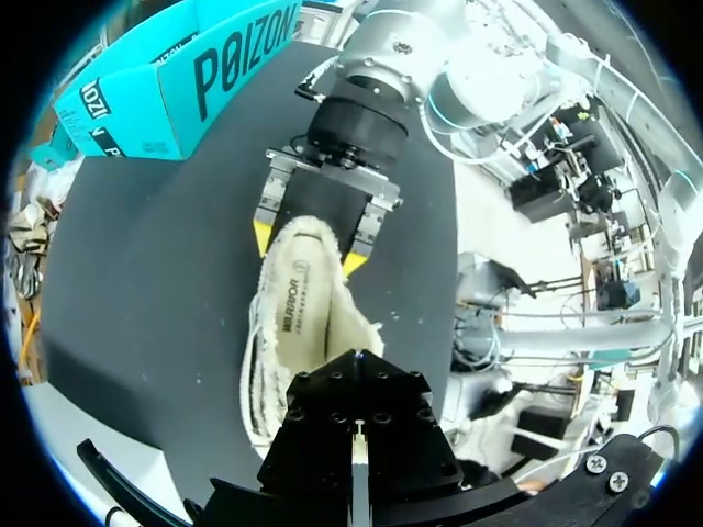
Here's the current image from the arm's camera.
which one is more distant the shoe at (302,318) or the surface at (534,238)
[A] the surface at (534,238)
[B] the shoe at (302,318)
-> [A] the surface at (534,238)
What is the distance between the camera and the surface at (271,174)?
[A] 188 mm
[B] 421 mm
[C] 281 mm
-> [A] 188 mm
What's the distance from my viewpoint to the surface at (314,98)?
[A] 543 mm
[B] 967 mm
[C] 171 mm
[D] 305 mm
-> [C] 171 mm
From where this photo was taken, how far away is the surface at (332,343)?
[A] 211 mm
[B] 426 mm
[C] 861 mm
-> [A] 211 mm
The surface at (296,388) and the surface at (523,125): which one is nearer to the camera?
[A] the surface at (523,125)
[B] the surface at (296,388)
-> [B] the surface at (296,388)
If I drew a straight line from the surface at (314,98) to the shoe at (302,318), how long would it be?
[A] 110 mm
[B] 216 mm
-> [B] 216 mm
